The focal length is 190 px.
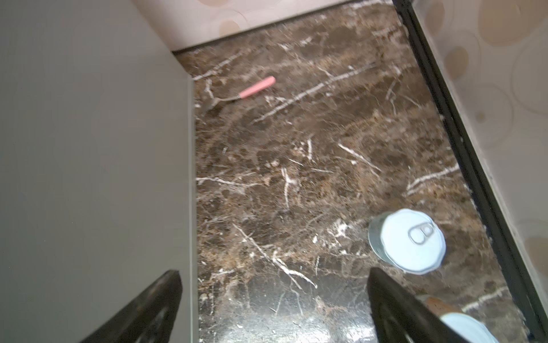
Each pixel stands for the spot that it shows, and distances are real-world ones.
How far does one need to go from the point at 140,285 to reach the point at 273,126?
12.29 inches

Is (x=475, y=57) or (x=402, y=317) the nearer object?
(x=402, y=317)

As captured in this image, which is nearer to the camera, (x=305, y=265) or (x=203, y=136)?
(x=305, y=265)

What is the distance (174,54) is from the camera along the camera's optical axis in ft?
1.639

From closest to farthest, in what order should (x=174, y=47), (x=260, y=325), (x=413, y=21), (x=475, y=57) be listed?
(x=260, y=325) → (x=475, y=57) → (x=413, y=21) → (x=174, y=47)

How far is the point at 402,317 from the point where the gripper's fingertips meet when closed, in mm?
54

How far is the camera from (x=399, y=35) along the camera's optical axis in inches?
15.45

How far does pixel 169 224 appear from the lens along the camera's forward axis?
0.993 feet

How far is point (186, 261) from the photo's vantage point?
1.073 feet

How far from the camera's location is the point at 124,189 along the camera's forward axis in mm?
235

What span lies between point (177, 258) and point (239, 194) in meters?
0.139

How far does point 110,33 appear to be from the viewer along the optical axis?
249 millimetres

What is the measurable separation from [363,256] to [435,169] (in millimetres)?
182

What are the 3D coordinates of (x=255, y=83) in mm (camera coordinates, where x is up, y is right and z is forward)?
(178, -41, 424)

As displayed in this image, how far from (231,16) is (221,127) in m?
0.269

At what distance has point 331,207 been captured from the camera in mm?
336

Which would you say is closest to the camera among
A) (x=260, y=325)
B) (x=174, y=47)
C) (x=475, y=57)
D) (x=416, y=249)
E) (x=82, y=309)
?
(x=82, y=309)

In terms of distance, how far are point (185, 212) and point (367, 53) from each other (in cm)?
46.2

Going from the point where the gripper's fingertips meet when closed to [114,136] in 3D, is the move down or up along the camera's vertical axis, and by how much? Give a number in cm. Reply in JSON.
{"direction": "up", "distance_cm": 8.8}

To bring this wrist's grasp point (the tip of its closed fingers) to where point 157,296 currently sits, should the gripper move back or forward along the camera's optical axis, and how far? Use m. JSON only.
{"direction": "back", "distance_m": 0.017}

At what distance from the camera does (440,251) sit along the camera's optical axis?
242mm

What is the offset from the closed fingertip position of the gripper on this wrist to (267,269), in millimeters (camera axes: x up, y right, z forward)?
(-109, -10, 234)

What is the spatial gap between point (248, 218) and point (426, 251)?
266 millimetres

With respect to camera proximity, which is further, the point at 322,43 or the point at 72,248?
the point at 322,43

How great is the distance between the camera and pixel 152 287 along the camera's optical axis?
0.078m

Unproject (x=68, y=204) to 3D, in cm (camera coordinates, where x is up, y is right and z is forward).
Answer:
(-3.0, -18.7, 17.5)

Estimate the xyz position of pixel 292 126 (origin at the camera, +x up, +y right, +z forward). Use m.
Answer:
(0.081, 0.039, 0.384)
